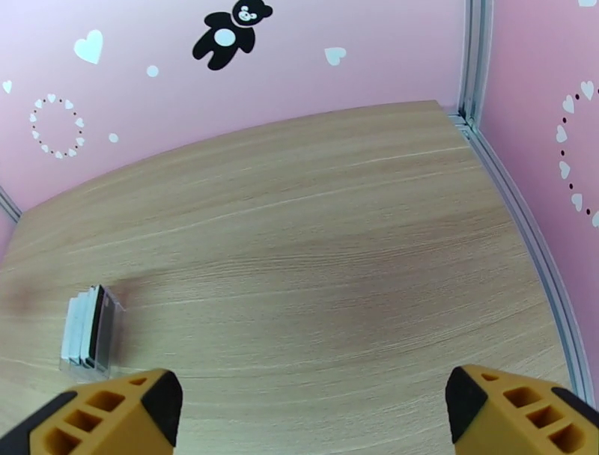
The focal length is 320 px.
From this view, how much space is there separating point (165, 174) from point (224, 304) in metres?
0.29

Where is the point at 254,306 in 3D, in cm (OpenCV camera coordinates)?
(-6.0, 7.7, 33.2)

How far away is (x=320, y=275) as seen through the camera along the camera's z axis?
0.34 meters

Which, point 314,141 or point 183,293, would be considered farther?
point 314,141

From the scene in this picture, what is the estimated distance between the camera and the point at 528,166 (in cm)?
37.2

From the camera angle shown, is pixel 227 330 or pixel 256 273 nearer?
pixel 227 330

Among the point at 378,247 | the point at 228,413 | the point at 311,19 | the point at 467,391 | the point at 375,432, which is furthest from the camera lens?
the point at 311,19

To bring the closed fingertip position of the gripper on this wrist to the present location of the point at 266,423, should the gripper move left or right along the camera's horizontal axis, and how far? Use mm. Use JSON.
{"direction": "left", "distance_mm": 44}

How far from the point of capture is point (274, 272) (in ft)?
1.16

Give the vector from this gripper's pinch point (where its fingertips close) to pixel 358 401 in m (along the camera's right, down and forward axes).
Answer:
(0.041, 0.103, 0.166)

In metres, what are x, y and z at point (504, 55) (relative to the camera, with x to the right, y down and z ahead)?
(0.299, -0.277, 0.347)

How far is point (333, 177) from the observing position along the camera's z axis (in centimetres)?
42.3

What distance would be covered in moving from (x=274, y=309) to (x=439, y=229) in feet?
0.68

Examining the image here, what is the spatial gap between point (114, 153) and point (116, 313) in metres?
0.37

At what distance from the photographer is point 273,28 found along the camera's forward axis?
39.7cm

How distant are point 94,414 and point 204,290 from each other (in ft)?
1.01

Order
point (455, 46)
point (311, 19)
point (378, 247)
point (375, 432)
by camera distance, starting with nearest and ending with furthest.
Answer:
1. point (375, 432)
2. point (378, 247)
3. point (311, 19)
4. point (455, 46)

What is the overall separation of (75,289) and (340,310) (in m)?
0.41

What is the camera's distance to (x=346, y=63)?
0.45 m

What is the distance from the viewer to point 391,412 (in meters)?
0.24

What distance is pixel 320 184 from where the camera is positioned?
0.42 metres

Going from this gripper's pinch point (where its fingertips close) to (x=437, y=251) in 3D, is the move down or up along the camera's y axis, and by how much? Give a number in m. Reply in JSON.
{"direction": "up", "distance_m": 0.031}

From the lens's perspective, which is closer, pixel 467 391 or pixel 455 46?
pixel 467 391

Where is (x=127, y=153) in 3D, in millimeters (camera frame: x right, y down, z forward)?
(-367, -164, 536)

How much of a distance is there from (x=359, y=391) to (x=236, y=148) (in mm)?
411

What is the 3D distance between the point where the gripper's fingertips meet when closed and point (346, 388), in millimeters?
201

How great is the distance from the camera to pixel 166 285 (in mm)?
365
